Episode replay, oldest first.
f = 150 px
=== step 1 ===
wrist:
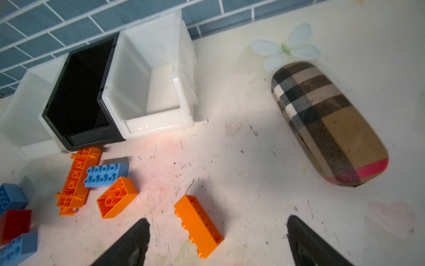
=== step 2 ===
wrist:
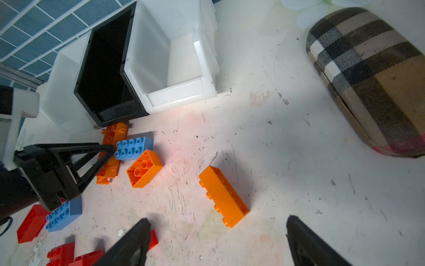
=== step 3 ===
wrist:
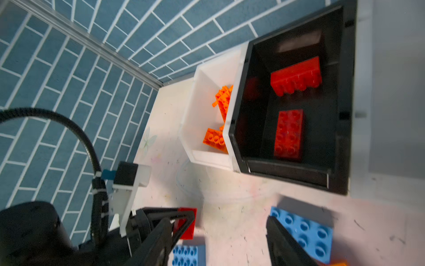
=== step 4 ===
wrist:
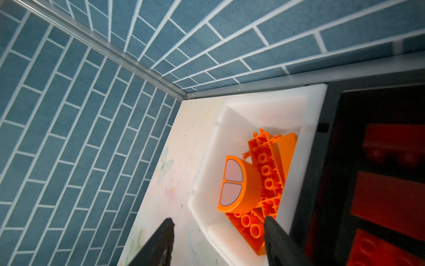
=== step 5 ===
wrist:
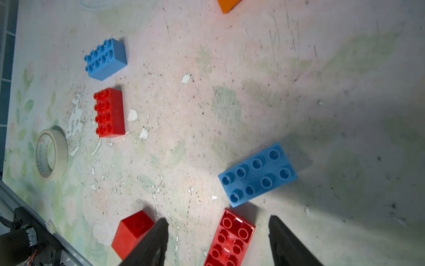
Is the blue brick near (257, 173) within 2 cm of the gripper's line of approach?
no
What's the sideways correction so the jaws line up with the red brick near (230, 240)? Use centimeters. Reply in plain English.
Lining my fingers up with the red brick near (230, 240) takes a sideways move of 1.4 cm to the right.
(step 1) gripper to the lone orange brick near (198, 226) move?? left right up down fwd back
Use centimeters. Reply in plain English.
Expressed in the hand's own frame, the displacement to the lone orange brick near (198, 226) is 1.8 cm to the left, 7.0 cm down and 4.7 cm forward.
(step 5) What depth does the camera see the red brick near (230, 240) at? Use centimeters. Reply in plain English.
The z-distance from the camera to the red brick near (230, 240) is 14.1 cm.
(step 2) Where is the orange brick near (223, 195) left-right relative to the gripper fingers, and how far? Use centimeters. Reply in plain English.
The left-right offset of the orange brick near (223, 195) with respect to the end effector is 0.8 cm to the right.
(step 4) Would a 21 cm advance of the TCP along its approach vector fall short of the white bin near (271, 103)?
no
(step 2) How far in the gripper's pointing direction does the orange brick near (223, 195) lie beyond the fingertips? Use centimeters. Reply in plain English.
Counting only the direction the gripper points, the orange brick near (223, 195) is ahead of the jaw tips by 5.8 cm.
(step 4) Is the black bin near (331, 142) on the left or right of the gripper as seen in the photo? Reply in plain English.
In the photo, the black bin near (331, 142) is found to the right of the gripper.
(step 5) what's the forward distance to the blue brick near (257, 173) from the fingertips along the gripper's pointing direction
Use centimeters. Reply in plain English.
Along where the gripper points, the separation between its tips and the blue brick near (257, 173) is 4.4 cm.
